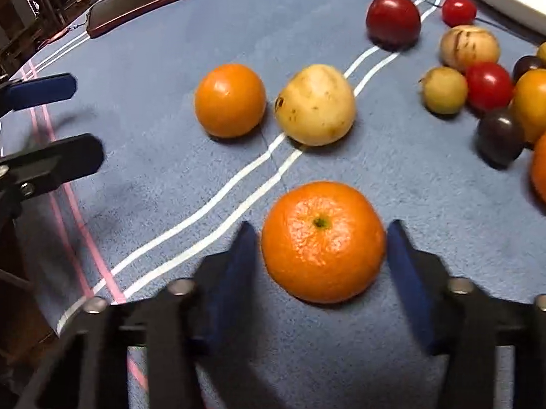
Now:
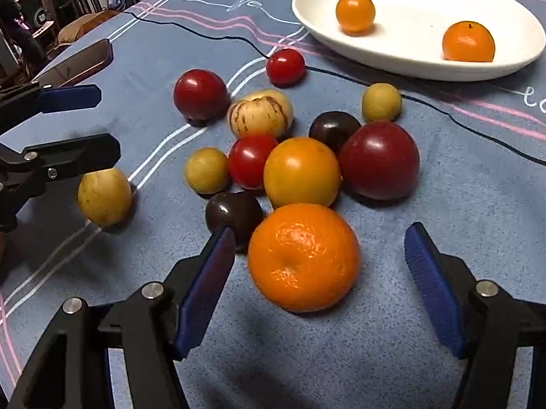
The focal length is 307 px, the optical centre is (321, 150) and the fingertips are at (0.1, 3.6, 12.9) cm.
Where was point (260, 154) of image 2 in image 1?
[498, 79]
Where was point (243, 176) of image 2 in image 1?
[485, 98]
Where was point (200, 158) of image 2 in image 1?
[443, 76]
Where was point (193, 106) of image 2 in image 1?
[389, 29]
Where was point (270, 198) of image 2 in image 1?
[523, 120]
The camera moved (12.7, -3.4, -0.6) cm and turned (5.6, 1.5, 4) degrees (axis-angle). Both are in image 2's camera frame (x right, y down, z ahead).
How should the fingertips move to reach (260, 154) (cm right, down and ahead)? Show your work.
Match in image 1: (498, 79)
Lens distortion: too large to triangulate
Depth by eye ≈ 15.9 cm
Right of the camera = (x - centre x) * depth / focal length = (260 - 321) * 15.9 / 307 = -3.2 cm
Down from the camera = (y - centre y) * depth / focal length = (154 - 150) * 15.9 / 307 = 0.2 cm
From the fingertips = (right, down, depth) - fingertips = (-3.2, 0.2, 15.9) - (0.1, 3.6, 12.9) = (-3.3, -3.4, 3.0) cm
If I closed now, would that point be between the fingertips? no
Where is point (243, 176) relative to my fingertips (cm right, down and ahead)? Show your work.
Match in image 1: (485, 98)
Lens distortion: too large to triangulate
Depth by eye ≈ 15.9 cm
Right of the camera ≈ -4.2 cm
Down from the camera ≈ 1.4 cm
From the fingertips = (right, down, depth) - fingertips = (-4.2, 1.4, 15.9) - (0.1, 3.6, 12.9) = (-4.3, -2.2, 3.0) cm
If I closed now, would that point be between the fingertips? no
